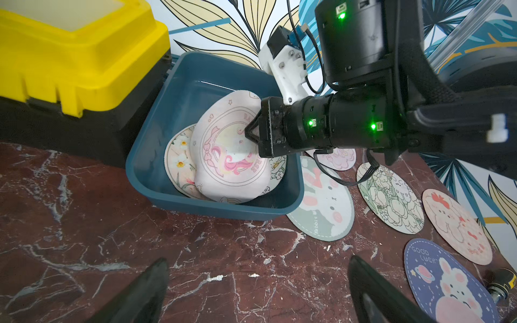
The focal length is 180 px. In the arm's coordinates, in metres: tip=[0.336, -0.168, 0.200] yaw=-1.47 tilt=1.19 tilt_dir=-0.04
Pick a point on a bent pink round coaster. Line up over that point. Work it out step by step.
Bent pink round coaster: pixel (232, 162)
Going straight down, the gripper lands at: (209, 298)
Gap right in the image ~ 0.001 m
Gap up in the image ~ 0.170 m
Image right, in the arm's axes = (cos(yaw), sin(yaw)) = (cos(-1.47), sin(-1.47)) = (0.101, -0.995)
Image up, in the arm's axes = (-sin(yaw), cos(yaw)) = (0.995, 0.101)
Move = gap right * image right + gap up * image up = 0.001 * (0.101, -0.995) + 0.170 * (0.995, 0.101) = (0.169, 0.016) m
New position = tip + move = (0.336, -0.168) + (0.169, 0.016) = (0.505, -0.152) m
Distance to move = sqrt(0.169**2 + 0.016**2) = 0.170 m
Lined up before moving (within 0.02 m)? 0.170 >= 0.02, so no
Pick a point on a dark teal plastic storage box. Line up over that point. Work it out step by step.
Dark teal plastic storage box: pixel (156, 172)
Going straight down, the gripper lands at: (209, 298)
Gap right in the image ~ -0.112 m
Gap up in the image ~ 0.150 m
Image right, in the arm's axes = (cos(yaw), sin(yaw)) = (cos(-1.47), sin(-1.47)) = (0.101, -0.995)
Image up, in the arm's axes = (-sin(yaw), cos(yaw)) = (0.995, 0.101)
Move = gap right * image right + gap up * image up = -0.112 * (0.101, -0.995) + 0.150 * (0.995, 0.101) = (0.138, 0.127) m
New position = tip + move = (0.336, -0.168) + (0.138, 0.127) = (0.474, -0.041) m
Distance to move = sqrt(0.138**2 + 0.127**2) = 0.188 m
Lined up before moving (within 0.02 m)? 0.188 >= 0.02, so no
